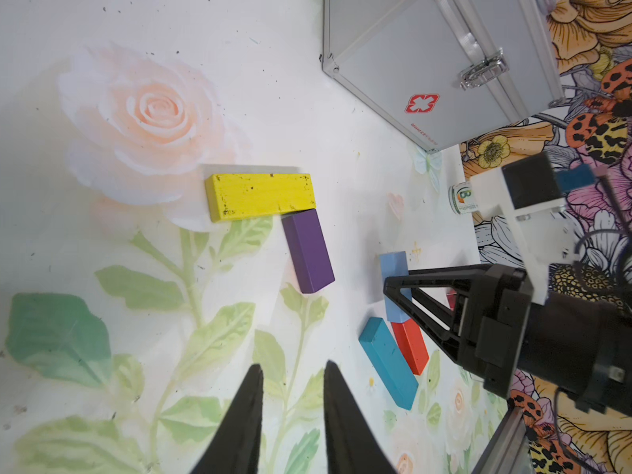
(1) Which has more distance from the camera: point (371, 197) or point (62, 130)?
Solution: point (371, 197)
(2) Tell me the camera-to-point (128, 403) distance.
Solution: roughly 13.2 cm
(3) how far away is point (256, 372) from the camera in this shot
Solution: roughly 8.9 cm
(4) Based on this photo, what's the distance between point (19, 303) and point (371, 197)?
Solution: roughly 29.3 cm
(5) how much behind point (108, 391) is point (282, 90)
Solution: roughly 11.4 cm
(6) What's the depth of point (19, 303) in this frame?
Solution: roughly 10.9 cm
